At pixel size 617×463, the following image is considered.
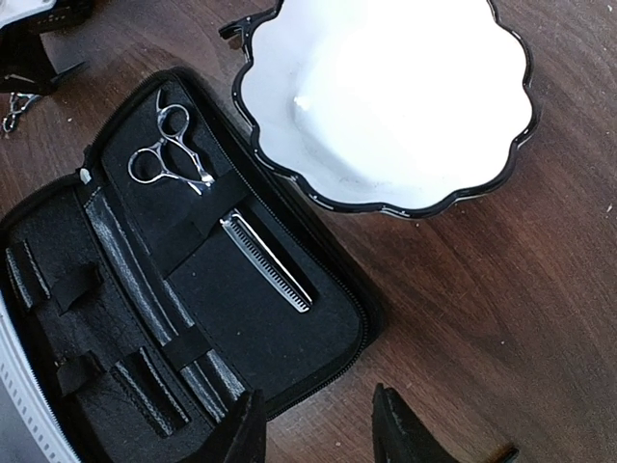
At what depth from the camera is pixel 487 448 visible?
145 millimetres

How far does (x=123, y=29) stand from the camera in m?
0.22

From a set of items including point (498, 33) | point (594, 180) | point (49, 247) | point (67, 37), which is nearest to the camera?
point (498, 33)

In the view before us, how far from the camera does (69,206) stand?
19.3cm

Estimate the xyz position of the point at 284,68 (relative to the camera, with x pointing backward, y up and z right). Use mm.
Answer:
(-160, 86, -15)

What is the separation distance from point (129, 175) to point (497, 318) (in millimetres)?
238

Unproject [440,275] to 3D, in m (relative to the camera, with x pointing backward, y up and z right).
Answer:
(-0.160, -0.024, 0.066)

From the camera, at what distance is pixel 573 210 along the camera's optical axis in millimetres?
146

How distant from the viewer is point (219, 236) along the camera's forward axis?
0.17 m

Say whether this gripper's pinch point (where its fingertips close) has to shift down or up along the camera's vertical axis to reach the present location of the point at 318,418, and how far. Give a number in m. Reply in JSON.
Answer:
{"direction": "down", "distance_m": 0.053}

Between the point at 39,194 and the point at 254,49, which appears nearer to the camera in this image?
the point at 254,49

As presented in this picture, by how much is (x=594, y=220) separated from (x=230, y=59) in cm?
25.0

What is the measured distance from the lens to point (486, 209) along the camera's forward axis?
15.7cm

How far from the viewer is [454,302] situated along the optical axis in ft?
0.52

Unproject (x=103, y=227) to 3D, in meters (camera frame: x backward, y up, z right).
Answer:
(-0.190, 0.002, -0.142)

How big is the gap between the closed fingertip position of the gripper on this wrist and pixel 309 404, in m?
0.09

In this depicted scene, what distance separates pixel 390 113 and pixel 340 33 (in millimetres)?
58

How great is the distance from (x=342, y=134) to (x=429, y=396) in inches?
5.88

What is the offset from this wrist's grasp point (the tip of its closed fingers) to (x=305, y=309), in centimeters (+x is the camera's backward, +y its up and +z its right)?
(-7.0, 1.4, -0.6)

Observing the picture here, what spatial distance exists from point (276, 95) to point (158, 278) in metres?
0.12

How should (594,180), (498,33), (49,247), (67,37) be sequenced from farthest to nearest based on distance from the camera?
1. (67,37)
2. (49,247)
3. (594,180)
4. (498,33)

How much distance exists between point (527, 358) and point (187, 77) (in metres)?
0.27

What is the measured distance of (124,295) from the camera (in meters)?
0.18

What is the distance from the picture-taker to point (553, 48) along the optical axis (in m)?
0.15

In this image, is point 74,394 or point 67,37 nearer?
point 74,394

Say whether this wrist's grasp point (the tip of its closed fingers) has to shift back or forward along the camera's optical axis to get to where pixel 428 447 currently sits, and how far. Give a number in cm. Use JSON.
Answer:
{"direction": "back", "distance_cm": 3.4}

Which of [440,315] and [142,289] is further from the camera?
[142,289]
